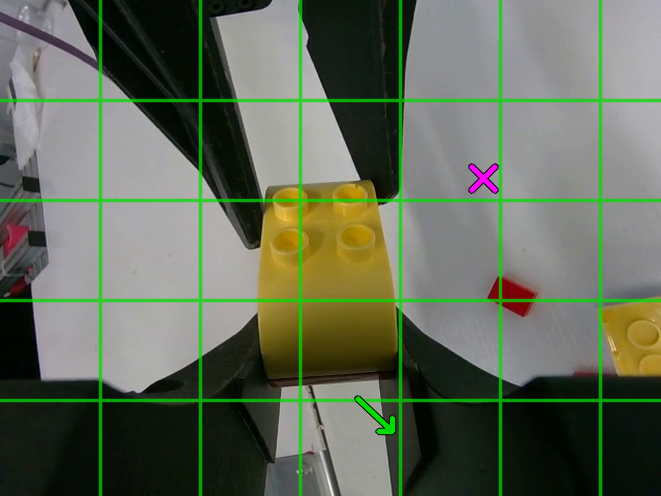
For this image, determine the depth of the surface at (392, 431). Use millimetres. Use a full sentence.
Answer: The surface at (392, 431) sits 108 mm from the camera.
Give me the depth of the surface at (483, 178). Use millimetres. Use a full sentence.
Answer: The surface at (483, 178) lies at roughly 265 mm from the camera.
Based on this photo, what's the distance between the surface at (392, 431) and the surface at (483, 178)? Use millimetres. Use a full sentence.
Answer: A string stretched from the surface at (392, 431) to the surface at (483, 178) would measure 201 mm.
